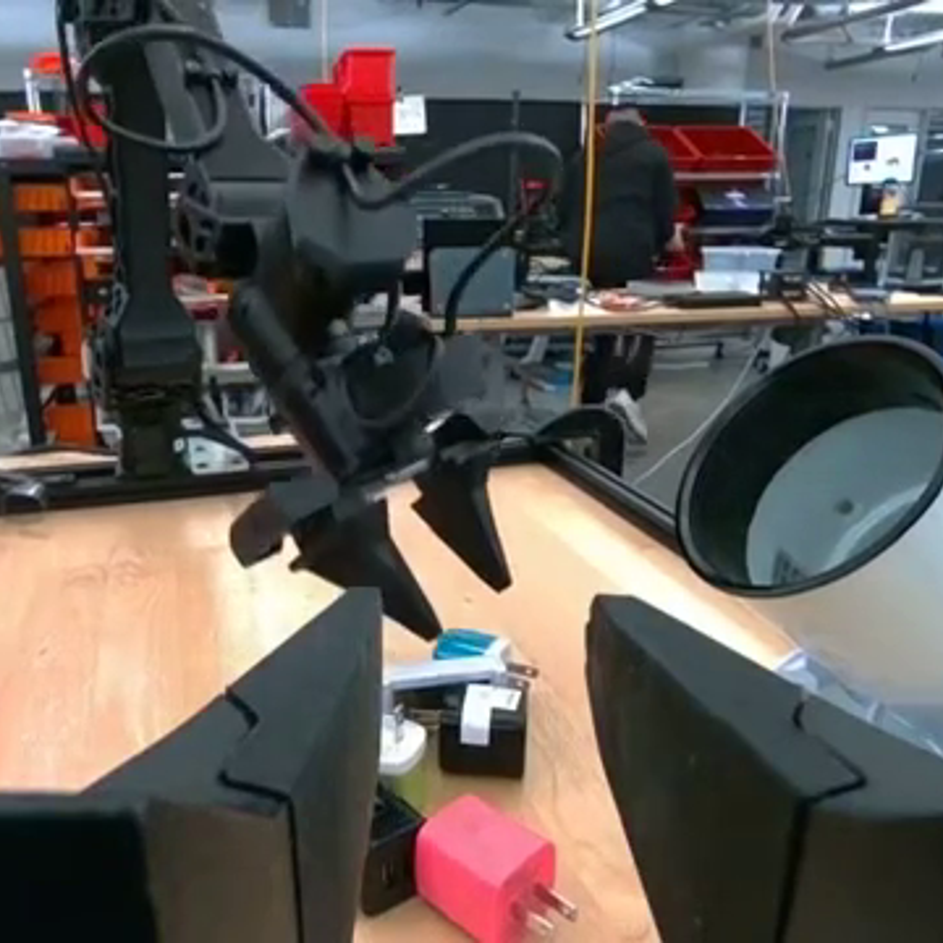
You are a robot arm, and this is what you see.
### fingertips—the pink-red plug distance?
20.6 cm from the fingertips.

